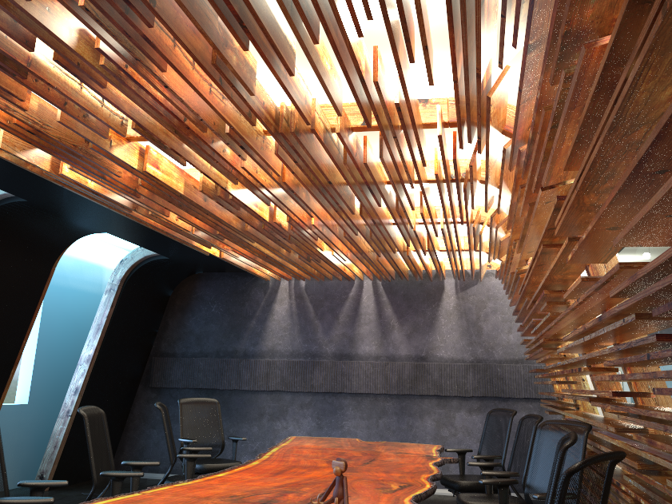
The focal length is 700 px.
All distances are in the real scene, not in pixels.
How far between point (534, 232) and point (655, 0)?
3.56 m

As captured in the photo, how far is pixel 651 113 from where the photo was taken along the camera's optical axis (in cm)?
205

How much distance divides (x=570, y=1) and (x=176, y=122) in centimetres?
268

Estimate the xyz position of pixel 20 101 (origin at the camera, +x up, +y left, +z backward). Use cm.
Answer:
(86, 181, -394)

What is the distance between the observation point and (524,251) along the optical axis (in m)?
5.72

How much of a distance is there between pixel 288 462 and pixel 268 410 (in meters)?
5.04

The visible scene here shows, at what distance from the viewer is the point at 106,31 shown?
3024 millimetres

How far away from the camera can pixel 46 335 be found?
33.8 ft

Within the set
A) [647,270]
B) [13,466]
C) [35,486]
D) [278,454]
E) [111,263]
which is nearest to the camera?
[647,270]

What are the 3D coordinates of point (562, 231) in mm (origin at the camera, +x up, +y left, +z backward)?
(112, -1195, -3717)

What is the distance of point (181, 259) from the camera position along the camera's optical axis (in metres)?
9.99

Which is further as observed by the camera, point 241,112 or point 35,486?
point 35,486

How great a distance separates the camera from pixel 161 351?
37.3 ft

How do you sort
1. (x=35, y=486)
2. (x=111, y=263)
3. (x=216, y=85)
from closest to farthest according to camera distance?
(x=216, y=85)
(x=35, y=486)
(x=111, y=263)

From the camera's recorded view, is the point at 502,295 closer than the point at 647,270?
No

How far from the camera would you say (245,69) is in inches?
140

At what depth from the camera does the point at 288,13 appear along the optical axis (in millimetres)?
2828

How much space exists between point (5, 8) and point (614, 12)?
2.42 m

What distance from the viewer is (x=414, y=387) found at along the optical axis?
34.4 ft

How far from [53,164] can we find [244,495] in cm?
285

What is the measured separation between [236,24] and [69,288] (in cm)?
873

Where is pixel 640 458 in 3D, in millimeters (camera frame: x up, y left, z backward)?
(-1069, -1594, -3866)

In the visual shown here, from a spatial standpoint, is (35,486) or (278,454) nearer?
(35,486)
